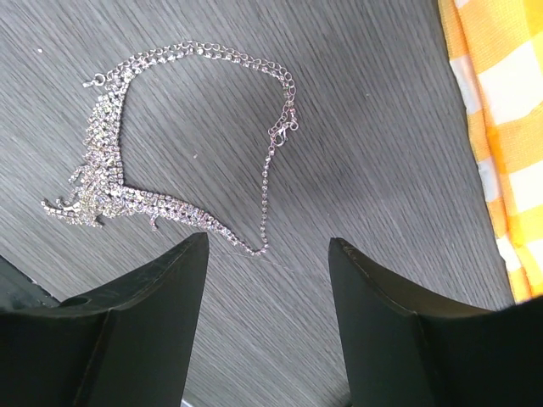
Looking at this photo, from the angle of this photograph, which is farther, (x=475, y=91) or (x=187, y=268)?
(x=475, y=91)

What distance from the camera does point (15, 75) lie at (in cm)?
14.1

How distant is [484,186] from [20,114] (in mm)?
222

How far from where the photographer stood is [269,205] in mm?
173

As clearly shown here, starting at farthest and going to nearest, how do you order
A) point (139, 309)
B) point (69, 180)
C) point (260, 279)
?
point (260, 279), point (69, 180), point (139, 309)

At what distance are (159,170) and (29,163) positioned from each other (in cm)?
6.4

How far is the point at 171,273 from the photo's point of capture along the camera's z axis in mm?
97

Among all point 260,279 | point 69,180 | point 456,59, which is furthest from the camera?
point 260,279

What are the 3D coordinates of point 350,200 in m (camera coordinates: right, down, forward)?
(0.040, -0.001, 0.171)

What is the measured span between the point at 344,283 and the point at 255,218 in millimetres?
72

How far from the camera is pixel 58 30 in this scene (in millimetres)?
133

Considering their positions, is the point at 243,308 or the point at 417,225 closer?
the point at 417,225

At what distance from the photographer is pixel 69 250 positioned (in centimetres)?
18.7

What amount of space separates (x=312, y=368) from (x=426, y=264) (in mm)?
114

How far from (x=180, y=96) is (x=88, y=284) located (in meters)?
0.132

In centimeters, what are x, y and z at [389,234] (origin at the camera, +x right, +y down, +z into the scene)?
(6.4, 1.7, 18.1)

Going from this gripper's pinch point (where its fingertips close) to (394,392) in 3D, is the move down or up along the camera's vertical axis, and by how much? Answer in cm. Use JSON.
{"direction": "down", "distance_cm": 2.5}

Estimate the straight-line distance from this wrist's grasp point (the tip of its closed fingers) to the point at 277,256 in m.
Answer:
0.042

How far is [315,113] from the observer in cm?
14.9

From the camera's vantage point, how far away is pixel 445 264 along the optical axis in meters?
0.192

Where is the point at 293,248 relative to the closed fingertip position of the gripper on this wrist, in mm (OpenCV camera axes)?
(15, 7, 37)

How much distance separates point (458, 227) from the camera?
17.9 centimetres

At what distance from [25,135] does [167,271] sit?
11.5cm

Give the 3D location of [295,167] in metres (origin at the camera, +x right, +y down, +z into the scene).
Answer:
(0.011, -0.017, 0.162)

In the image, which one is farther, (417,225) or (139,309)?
(417,225)

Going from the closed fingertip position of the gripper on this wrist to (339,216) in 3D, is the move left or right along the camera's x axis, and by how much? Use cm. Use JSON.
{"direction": "right", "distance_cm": 3.8}

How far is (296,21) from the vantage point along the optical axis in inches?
5.18
